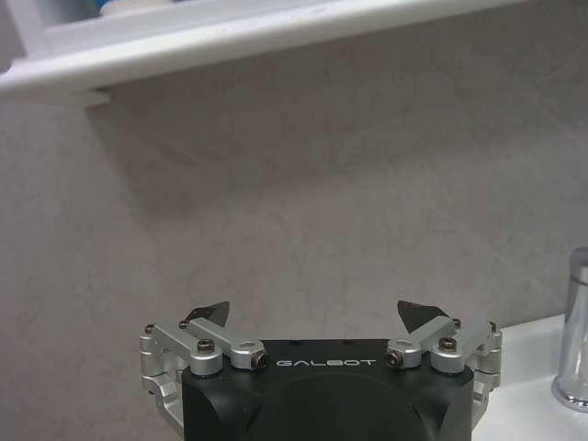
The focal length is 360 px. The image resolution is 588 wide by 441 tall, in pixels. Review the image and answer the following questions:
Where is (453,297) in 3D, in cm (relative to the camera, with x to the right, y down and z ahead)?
(20.0, 9.2, 45.5)

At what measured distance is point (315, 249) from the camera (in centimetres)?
42.0

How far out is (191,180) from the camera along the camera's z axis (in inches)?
15.21

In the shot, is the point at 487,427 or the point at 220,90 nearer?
the point at 220,90

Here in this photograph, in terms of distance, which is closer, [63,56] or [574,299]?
[63,56]

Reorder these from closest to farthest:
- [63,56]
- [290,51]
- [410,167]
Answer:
[63,56] < [290,51] < [410,167]

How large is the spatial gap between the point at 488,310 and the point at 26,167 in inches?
22.16

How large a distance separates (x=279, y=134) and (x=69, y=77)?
0.195 m

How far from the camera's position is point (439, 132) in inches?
15.62

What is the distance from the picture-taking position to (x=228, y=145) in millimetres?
380

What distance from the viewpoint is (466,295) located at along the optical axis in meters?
0.456

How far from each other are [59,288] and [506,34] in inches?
22.06

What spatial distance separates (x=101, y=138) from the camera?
14.44 inches

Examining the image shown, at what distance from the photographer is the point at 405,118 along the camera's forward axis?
390 millimetres

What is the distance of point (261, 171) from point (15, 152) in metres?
0.250

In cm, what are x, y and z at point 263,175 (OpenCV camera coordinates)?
(-3.5, -5.3, 39.2)

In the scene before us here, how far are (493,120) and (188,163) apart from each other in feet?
1.108

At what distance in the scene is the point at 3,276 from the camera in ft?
1.301

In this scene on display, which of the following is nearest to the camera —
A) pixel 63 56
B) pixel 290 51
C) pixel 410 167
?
pixel 63 56

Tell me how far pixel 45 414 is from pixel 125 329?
161 millimetres

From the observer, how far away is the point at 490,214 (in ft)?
1.408

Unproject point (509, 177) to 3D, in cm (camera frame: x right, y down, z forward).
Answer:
(25.0, -5.5, 41.9)

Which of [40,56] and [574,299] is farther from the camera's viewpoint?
[574,299]
